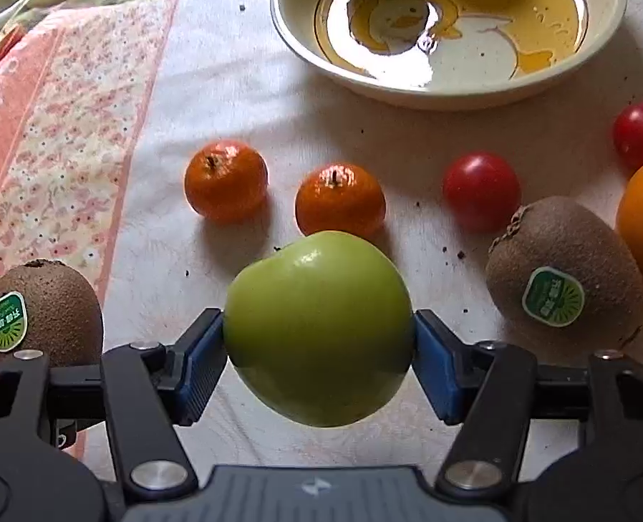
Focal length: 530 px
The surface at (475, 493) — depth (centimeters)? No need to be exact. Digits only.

6

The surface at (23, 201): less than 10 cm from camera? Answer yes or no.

No

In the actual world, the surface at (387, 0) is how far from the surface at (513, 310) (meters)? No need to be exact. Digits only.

0.21

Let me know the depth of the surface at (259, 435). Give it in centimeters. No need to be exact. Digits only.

20

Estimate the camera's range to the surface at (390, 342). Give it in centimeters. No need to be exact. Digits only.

12

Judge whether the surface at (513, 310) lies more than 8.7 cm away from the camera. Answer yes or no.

Yes

